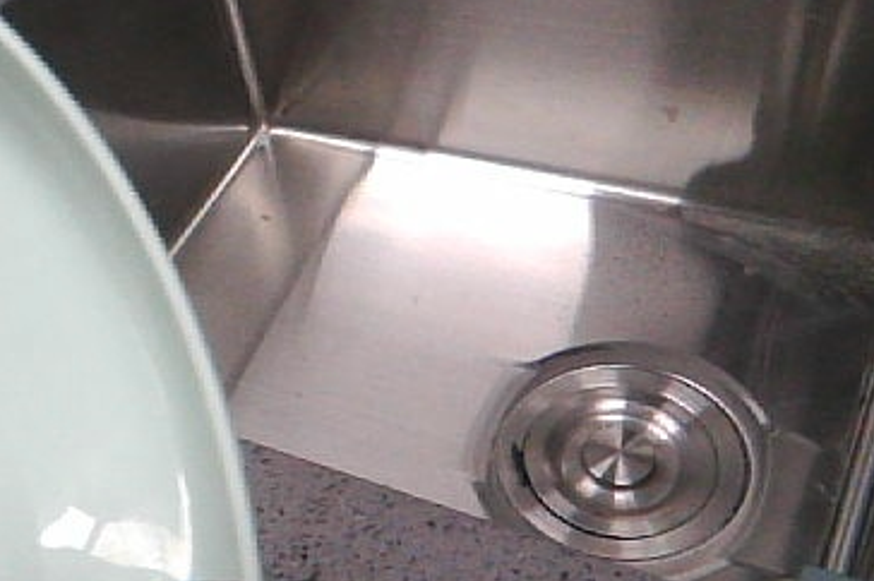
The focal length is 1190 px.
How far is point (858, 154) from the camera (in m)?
0.59
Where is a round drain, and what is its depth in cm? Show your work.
Pixel: (630, 447)
Edge pixels: (501, 422), (761, 482)
Apparent size = √((761 - 501)² + (482 - 422)²) = 267 px
Real size ≈ 12.3 cm
Distance from the camera = focal length · real size / apparent size = 1190 · 12.3 / 267 = 54.8 cm
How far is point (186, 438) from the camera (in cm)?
15.0
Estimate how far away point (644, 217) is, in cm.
66.6
